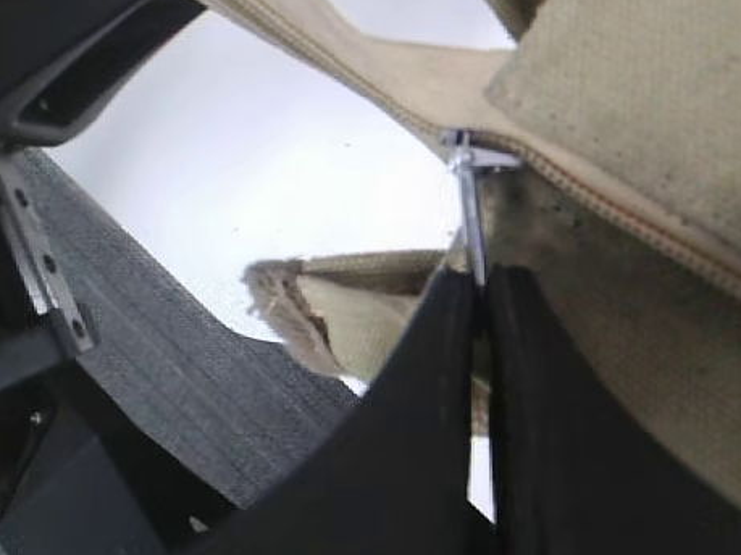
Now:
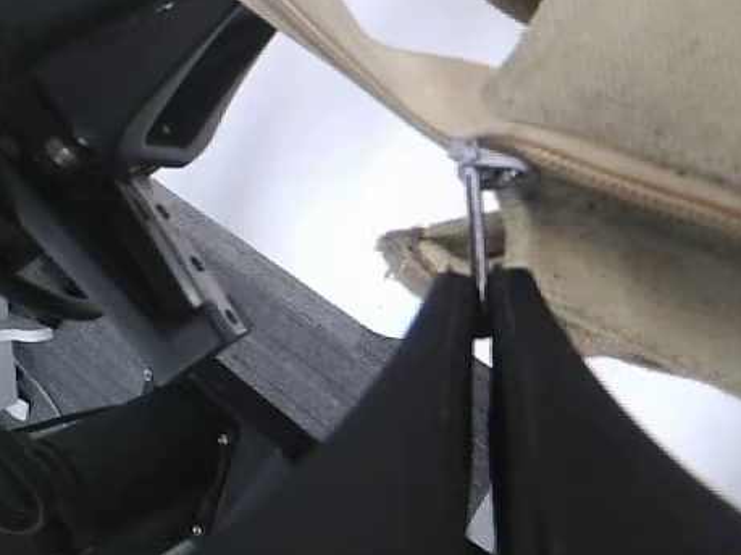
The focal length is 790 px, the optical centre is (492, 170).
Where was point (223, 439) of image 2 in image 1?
[36, 418]
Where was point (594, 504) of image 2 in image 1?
on the gripper
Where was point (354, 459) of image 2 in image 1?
on the gripper
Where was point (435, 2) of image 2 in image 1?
out of view
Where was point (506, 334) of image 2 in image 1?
on the gripper
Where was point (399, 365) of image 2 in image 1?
on the gripper
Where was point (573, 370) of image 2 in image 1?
on the gripper
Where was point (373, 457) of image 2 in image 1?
on the gripper
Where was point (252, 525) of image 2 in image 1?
on the gripper
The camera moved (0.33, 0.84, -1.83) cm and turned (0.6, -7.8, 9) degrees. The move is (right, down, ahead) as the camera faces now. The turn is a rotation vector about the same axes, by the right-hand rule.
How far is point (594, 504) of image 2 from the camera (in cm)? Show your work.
Match in image 1: it moves with the camera, so can't triangulate
Depth by eye ≈ 6.5 cm
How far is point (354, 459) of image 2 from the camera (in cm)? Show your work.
Match in image 1: it moves with the camera, so can't triangulate
Depth by eye ≈ 7.3 cm
